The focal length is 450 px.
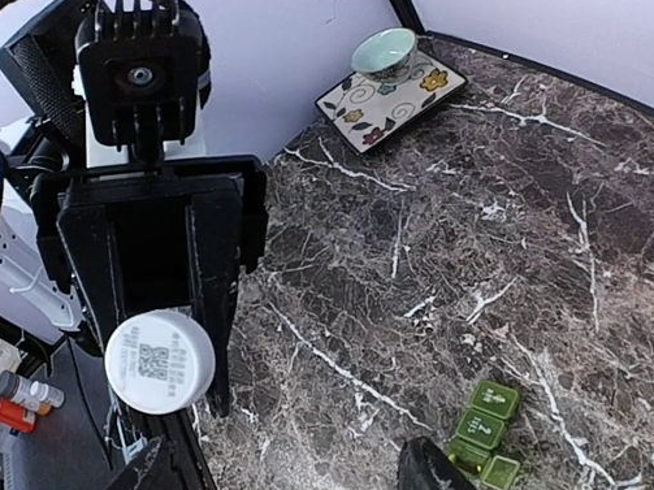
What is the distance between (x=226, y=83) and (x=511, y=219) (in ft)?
1.67

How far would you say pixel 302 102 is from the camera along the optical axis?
0.81m

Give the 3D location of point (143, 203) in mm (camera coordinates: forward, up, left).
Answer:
(158, 16, 69)

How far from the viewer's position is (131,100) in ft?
0.40

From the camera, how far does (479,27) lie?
2.230 feet

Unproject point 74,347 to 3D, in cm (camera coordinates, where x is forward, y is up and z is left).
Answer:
(75.3, -20.4, 48.5)

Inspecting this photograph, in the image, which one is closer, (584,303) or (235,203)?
(235,203)

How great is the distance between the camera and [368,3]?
0.77m

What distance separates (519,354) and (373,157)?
36.7 centimetres

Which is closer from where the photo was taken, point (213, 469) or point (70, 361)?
point (213, 469)

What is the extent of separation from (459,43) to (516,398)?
61.5 cm

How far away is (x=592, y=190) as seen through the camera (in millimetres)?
451

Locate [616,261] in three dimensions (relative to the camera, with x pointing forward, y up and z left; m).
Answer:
(0.396, -0.019, -0.300)

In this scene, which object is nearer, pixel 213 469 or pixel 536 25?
pixel 213 469

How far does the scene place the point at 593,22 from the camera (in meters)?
0.46

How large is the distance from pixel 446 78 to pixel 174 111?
61.2 centimetres

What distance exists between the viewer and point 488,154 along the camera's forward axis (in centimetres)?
55.4

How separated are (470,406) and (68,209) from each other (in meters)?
0.36

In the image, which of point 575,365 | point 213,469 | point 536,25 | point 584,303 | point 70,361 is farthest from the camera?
point 70,361

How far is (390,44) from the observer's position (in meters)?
0.70

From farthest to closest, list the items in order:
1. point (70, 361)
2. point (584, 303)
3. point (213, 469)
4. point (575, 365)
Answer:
point (70, 361) → point (213, 469) → point (584, 303) → point (575, 365)

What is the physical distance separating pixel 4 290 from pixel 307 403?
621 millimetres

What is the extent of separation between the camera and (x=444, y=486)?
0.240 ft
